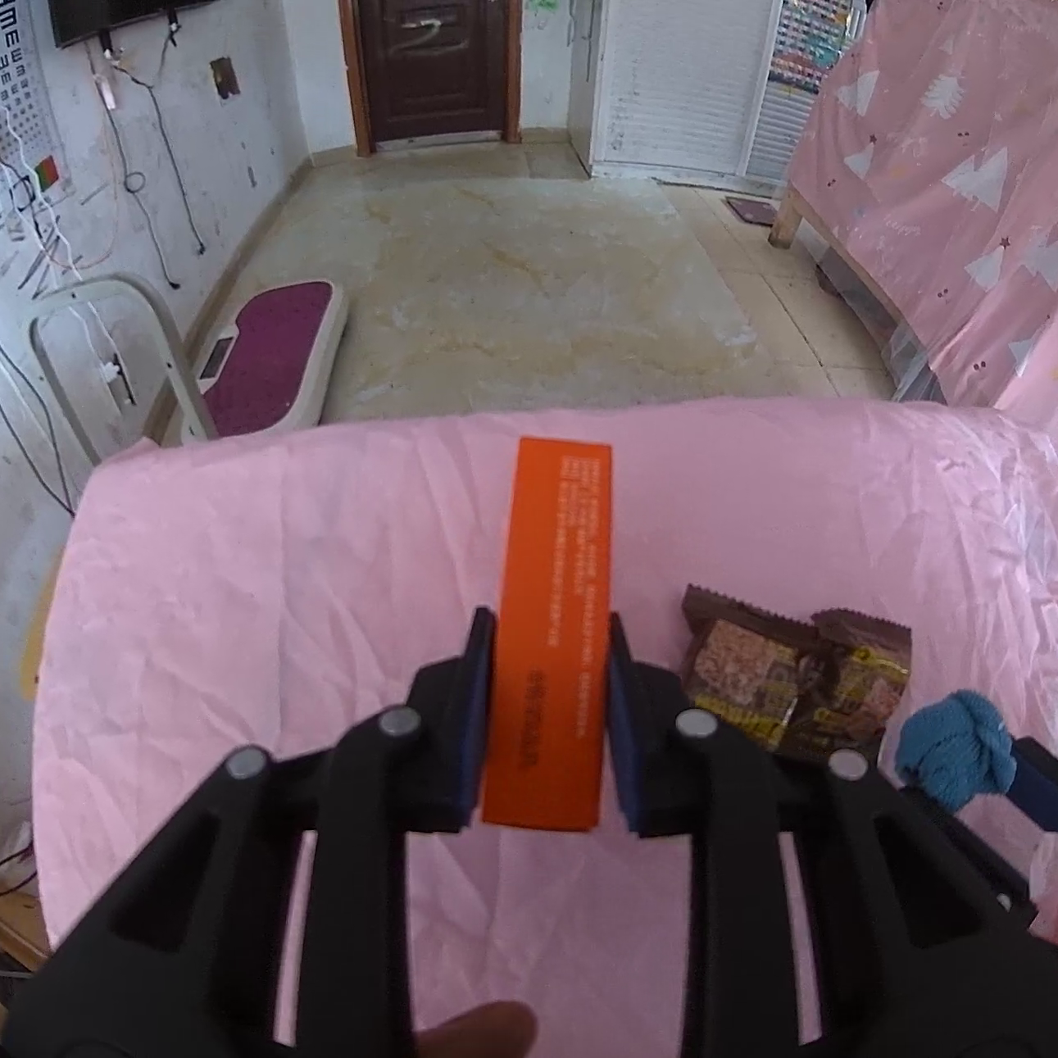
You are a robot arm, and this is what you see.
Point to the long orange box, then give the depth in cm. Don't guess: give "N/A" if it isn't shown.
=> <556, 598>, 10.4 centimetres
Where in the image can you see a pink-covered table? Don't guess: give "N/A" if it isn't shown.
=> <251, 581>
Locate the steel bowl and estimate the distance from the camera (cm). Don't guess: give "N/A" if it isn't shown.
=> N/A
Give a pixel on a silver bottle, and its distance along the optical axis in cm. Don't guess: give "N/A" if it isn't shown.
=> N/A
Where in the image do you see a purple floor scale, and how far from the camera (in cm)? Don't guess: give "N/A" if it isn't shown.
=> <261, 358>, 108.0 centimetres
